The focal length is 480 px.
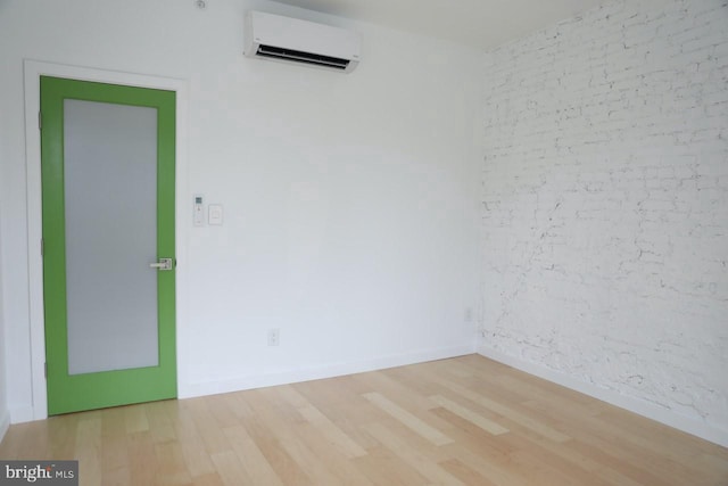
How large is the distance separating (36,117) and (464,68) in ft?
11.8

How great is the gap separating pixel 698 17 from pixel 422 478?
133 inches

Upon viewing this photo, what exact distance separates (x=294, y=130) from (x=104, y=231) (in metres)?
1.58

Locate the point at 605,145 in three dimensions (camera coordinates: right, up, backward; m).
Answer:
(1.86, 0.75, -3.71)

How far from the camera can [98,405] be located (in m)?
3.33

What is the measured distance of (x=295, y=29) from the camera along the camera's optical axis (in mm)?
3543

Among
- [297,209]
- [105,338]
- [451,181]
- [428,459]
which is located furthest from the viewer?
[451,181]

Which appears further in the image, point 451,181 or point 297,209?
point 451,181

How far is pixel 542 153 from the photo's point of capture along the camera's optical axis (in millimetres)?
4242

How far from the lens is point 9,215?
304 centimetres

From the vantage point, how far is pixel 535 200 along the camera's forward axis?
430 cm

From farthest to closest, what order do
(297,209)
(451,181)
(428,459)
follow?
1. (451,181)
2. (297,209)
3. (428,459)

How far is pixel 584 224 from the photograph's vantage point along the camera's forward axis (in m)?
3.87

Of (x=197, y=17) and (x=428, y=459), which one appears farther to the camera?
(x=197, y=17)

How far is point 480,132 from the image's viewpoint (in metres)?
4.88

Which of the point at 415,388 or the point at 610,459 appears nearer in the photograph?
the point at 610,459

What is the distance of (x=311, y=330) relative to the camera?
4.05 meters

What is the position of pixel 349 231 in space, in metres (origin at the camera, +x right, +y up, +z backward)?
(-0.12, 0.10, -4.18)

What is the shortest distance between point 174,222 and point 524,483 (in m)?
2.80

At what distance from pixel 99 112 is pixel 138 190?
56 cm

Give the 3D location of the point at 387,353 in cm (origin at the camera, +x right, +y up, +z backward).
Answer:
(22, -102, -445)

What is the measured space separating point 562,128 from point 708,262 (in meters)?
1.54

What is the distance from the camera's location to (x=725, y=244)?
3.02 metres
